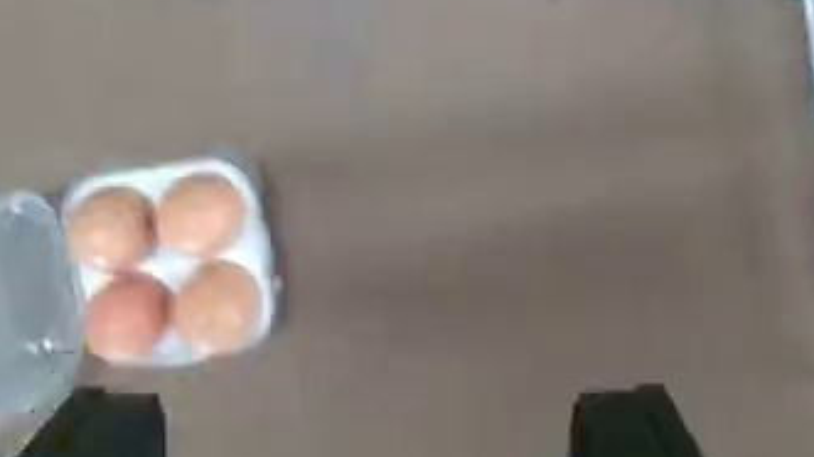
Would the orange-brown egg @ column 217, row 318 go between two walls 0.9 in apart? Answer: nope
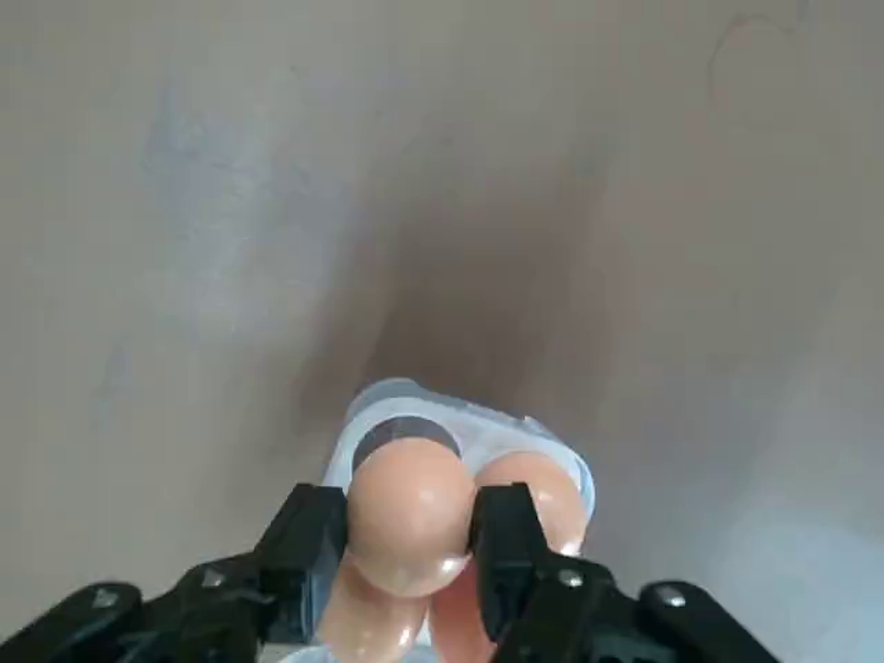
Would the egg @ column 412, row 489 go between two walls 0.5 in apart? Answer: nope
